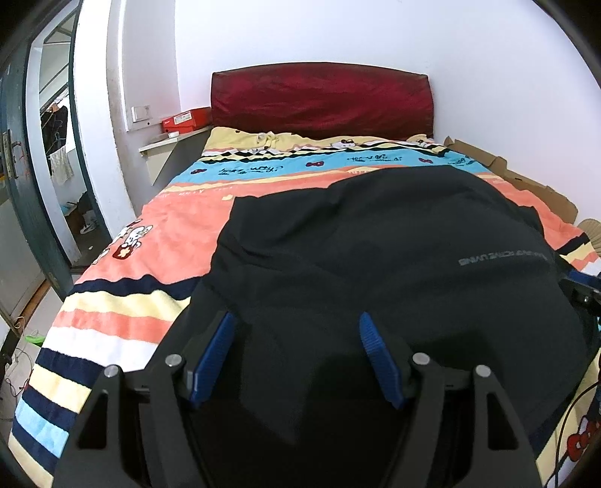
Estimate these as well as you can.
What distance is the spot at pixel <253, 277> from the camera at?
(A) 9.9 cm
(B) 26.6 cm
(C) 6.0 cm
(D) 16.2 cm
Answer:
(D)
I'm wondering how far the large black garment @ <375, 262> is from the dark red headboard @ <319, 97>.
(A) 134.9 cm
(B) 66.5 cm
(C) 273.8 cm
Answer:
(A)
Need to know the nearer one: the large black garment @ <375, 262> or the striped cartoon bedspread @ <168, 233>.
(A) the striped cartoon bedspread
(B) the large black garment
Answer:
(B)
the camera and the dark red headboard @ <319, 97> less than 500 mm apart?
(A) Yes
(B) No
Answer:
(B)
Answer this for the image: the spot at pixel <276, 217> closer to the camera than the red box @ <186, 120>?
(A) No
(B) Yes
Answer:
(B)
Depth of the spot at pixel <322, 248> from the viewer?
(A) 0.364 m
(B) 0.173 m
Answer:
(B)
